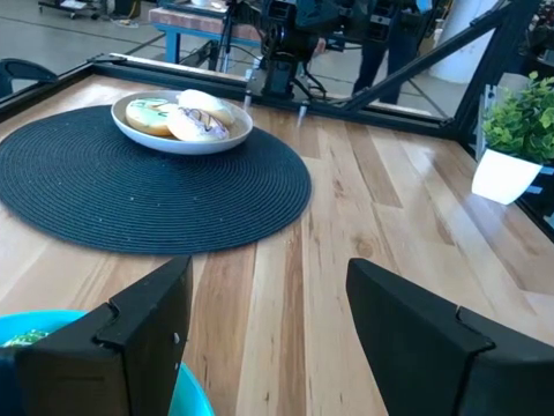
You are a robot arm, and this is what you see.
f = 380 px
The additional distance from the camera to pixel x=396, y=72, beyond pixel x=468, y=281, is 32.4 centimetres.
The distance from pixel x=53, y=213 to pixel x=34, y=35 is 487.1 centimetres.
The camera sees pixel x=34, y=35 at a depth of 399.5 centimetres.
